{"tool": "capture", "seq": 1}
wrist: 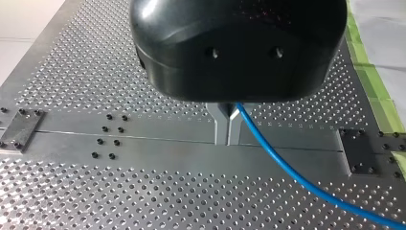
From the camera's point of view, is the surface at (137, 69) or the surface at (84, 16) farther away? surface at (84, 16)
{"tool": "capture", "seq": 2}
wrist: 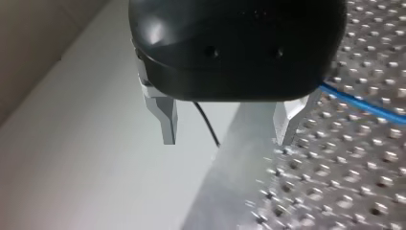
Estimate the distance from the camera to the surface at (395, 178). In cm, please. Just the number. 19.6
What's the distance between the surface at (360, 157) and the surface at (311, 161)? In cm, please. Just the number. 3.4
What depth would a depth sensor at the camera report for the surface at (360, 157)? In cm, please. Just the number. 21.3
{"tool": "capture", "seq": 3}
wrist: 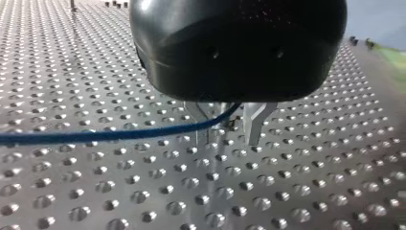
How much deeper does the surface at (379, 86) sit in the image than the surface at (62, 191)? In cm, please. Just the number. 19.0
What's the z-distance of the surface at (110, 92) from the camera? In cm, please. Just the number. 25.2
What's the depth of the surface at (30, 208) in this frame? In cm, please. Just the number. 13.4
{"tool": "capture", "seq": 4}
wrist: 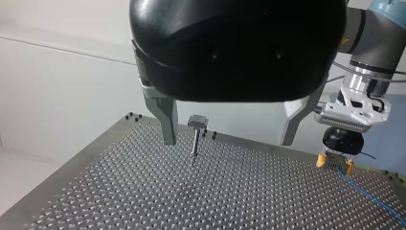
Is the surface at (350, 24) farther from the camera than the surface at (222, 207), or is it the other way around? surface at (222, 207)
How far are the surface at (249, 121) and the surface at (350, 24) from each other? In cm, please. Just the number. 90.1
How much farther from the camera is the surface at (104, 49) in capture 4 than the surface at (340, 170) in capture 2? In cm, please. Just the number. 122.7
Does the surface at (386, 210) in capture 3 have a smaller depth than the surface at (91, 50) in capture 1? yep
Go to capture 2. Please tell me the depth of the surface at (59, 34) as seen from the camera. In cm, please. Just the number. 231.1
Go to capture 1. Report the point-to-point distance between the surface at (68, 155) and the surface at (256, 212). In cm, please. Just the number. 33.7
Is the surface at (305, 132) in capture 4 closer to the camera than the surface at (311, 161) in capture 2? nope
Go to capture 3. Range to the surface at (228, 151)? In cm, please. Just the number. 19.2
